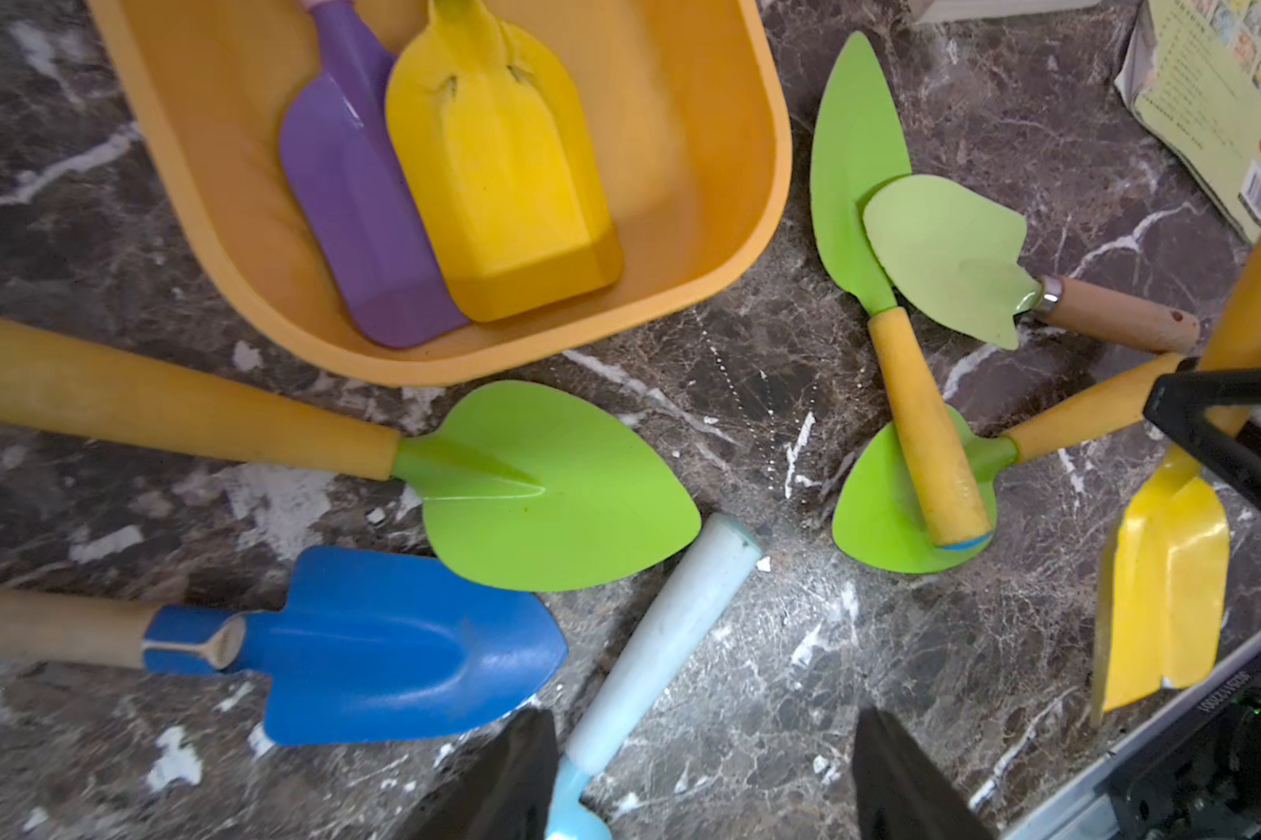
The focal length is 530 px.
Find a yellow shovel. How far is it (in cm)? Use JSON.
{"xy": [485, 113], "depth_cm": 17.5}
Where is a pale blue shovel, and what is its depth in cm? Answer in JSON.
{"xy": [634, 678], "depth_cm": 20.2}
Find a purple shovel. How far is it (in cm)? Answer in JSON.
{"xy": [343, 169], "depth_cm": 18.0}
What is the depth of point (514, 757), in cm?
7.9
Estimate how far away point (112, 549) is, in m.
0.169
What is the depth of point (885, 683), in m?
0.254
